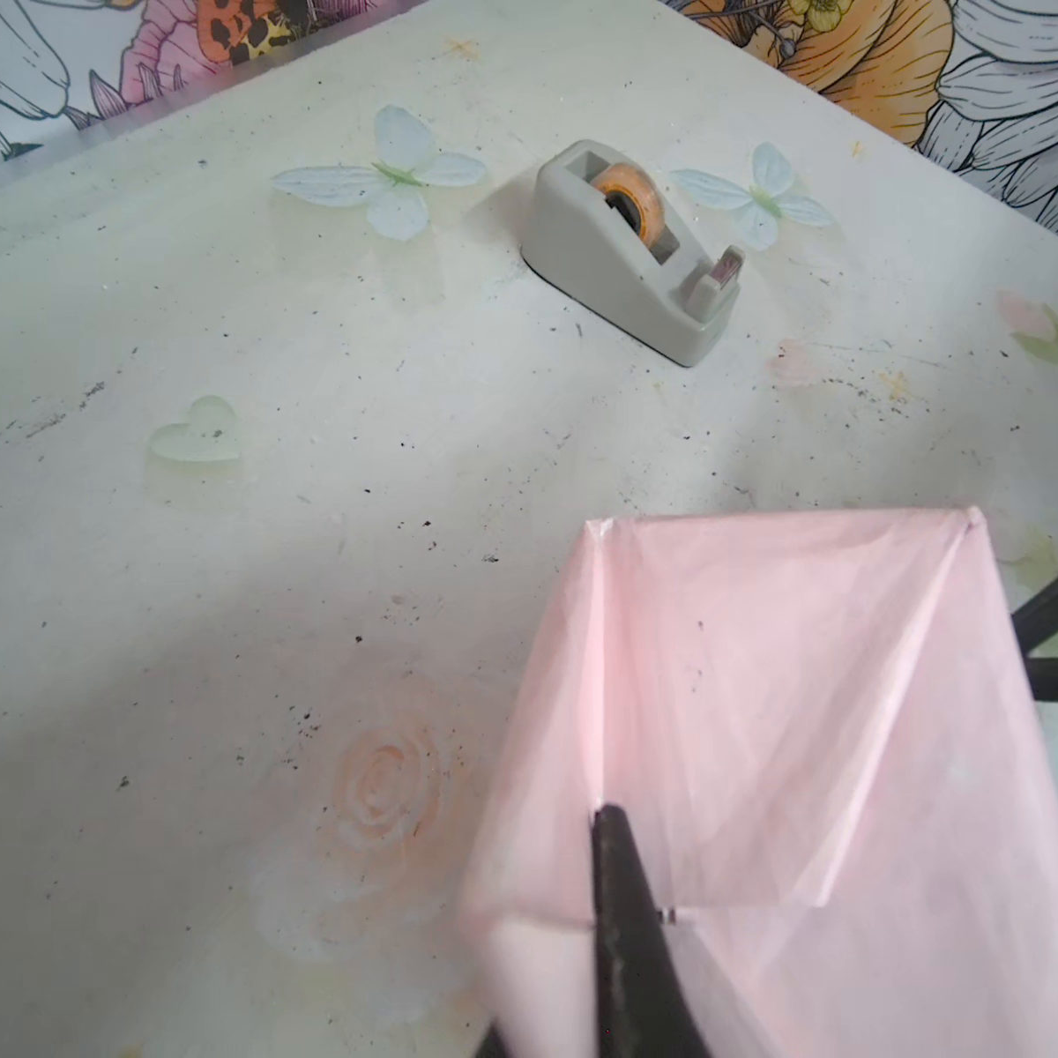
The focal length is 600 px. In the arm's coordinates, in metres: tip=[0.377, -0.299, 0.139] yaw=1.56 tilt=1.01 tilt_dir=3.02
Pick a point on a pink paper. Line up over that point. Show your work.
Pink paper: pixel (777, 681)
Where the gripper would land: (527, 873)
Gap right in the picture ≈ 0.035 m
Gap up in the picture ≈ 0.025 m
Picture right, in the arm's axes = (cos(yaw), sin(yaw)) = (cos(1.56), sin(1.56)) = (0.011, 1.000)
Picture up, in the arm's axes = (-sin(yaw), cos(yaw)) = (-1.000, 0.011)
Move = gap right * picture right + gap up * picture up = 0.035 * (0.011, 1.000) + 0.025 * (-1.000, 0.011) = (-0.025, 0.035) m
New position = tip + move = (0.377, -0.299) + (-0.025, 0.035) = (0.352, -0.264) m
Length of the move = sqrt((-0.025)^2 + 0.035^2) = 0.043 m
Lined up to begin with (within 0.02 m)? 0.043 >= 0.02, so no
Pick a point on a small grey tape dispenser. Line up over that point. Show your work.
Small grey tape dispenser: pixel (612, 248)
Where the gripper would land: (527, 873)
Gap right in the picture ≈ 0.028 m
Gap up in the picture ≈ 0.253 m
Picture right, in the arm's axes = (cos(yaw), sin(yaw)) = (cos(1.56), sin(1.56)) = (0.011, 1.000)
Picture up, in the arm's axes = (-sin(yaw), cos(yaw)) = (-1.000, 0.011)
Move = gap right * picture right + gap up * picture up = 0.028 * (0.011, 1.000) + 0.253 * (-1.000, 0.011) = (-0.253, 0.031) m
New position = tip + move = (0.377, -0.299) + (-0.253, 0.031) = (0.124, -0.268) m
Length of the move = sqrt((-0.253)^2 + 0.031^2) = 0.255 m
Lined up to begin with (within 0.02 m)? 0.255 >= 0.02, so no
